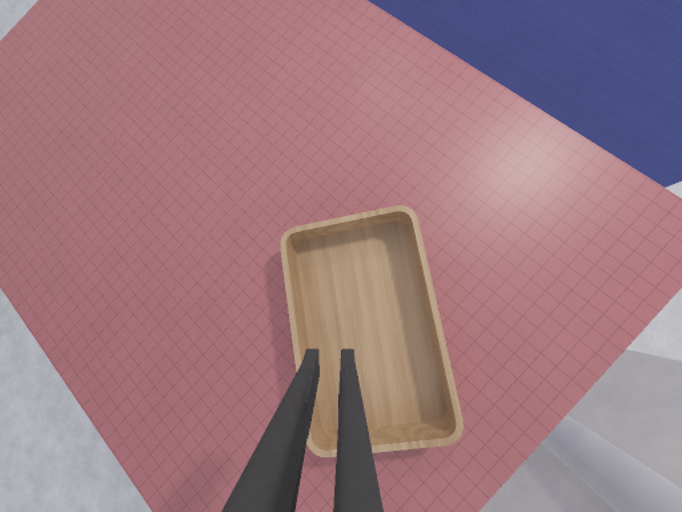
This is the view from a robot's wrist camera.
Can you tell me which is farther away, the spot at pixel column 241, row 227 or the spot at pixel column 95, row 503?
the spot at pixel column 95, row 503
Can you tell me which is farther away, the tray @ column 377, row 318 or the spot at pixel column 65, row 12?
the spot at pixel column 65, row 12
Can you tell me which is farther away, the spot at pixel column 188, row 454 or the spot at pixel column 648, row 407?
the spot at pixel column 648, row 407
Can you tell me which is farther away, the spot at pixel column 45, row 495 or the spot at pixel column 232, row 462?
the spot at pixel column 45, row 495
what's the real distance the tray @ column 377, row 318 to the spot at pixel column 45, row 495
about 1605 mm
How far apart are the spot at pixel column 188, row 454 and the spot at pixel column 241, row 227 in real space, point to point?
about 289 mm
